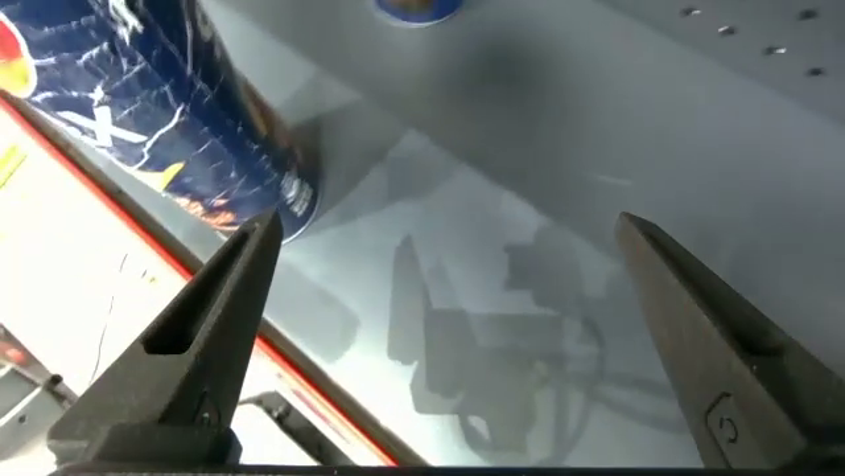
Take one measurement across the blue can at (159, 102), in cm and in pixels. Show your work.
True size: about 5.9 cm
Endpoints: (119, 164), (211, 25)
Size in the image = sqrt((211 - 119)^2 + (164 - 25)^2) = 167 px
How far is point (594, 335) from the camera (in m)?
0.236
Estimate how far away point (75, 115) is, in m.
0.124
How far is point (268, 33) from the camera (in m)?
0.320
